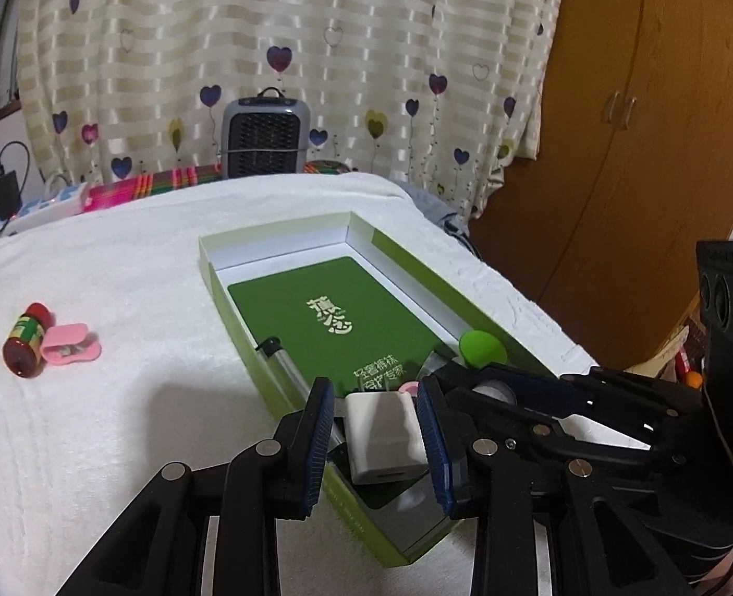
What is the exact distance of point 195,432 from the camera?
0.143 meters

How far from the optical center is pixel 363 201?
39.1cm

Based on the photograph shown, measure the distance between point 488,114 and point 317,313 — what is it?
2.650 ft

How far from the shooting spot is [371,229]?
0.281 meters

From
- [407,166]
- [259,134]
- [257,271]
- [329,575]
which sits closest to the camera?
[329,575]

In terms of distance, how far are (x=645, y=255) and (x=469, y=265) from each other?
641 mm

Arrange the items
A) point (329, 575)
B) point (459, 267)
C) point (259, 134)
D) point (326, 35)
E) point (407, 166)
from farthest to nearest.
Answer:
1. point (407, 166)
2. point (326, 35)
3. point (259, 134)
4. point (459, 267)
5. point (329, 575)

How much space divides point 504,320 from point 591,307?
2.317ft

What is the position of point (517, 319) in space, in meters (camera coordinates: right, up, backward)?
(0.138, -0.019, -0.269)

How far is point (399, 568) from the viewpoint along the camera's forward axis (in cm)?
10.8

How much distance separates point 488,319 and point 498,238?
0.897m

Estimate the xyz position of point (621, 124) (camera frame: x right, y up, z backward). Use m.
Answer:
(0.649, 0.450, -0.535)

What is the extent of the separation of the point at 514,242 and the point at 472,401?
3.136 feet

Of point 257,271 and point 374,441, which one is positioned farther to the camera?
point 257,271

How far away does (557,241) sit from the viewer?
0.811m

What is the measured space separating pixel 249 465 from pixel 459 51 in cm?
95.5

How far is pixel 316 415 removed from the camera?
9.3 centimetres

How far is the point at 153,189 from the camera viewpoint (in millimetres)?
385

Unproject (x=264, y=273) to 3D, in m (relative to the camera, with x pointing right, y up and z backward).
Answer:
(-0.082, 0.020, -0.249)

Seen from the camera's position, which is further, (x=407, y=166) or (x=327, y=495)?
(x=407, y=166)

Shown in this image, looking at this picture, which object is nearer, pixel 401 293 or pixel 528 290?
pixel 401 293

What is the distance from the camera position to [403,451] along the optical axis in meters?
0.122

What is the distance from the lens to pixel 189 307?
0.210 metres
